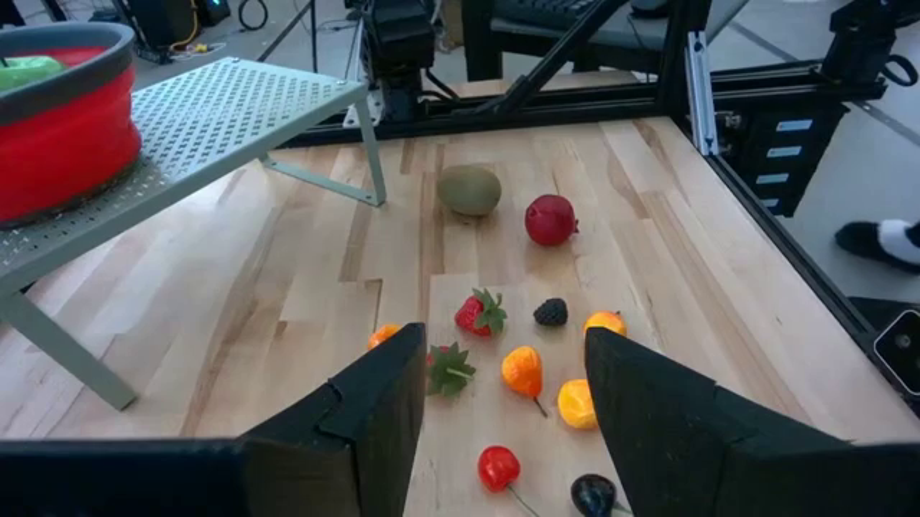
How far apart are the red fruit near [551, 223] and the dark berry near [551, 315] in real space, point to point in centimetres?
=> 9.8
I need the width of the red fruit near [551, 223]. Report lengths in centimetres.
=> 4.8
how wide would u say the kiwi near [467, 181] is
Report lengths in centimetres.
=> 6.5
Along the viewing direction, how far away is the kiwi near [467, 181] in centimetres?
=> 46.8
